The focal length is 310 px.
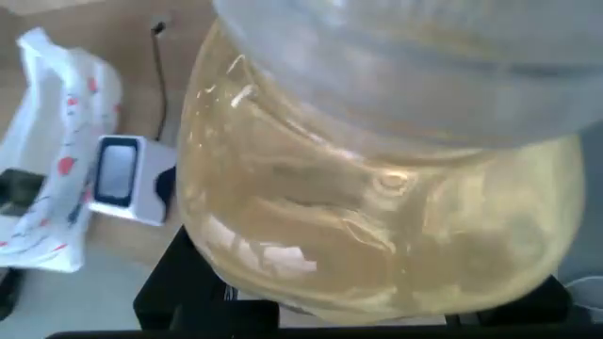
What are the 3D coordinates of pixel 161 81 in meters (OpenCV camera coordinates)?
(-0.237, -0.152, 0.529)

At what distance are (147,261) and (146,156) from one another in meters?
0.15

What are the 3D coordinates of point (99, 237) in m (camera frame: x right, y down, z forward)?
(-0.326, 0.112, 0.501)

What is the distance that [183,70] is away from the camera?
1.672 ft

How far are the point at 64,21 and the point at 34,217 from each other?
2.171ft

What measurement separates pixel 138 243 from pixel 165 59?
0.32 metres

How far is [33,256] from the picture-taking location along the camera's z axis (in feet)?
1.51

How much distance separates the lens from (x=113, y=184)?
0.40m

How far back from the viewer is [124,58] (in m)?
0.61

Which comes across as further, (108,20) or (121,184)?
(108,20)

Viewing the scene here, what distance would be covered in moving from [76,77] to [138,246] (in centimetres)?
26.7

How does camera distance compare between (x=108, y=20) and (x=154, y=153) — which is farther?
(x=108, y=20)

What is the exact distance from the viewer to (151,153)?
39.9 cm

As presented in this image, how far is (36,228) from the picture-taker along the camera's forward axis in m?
0.42

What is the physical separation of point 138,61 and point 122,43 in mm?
94

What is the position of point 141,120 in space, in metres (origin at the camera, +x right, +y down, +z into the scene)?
(-0.264, -0.083, 0.516)

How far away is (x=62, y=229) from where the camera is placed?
1.502 ft

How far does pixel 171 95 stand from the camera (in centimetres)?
50.4

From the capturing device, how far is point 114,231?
0.49 meters

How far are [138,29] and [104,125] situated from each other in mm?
275
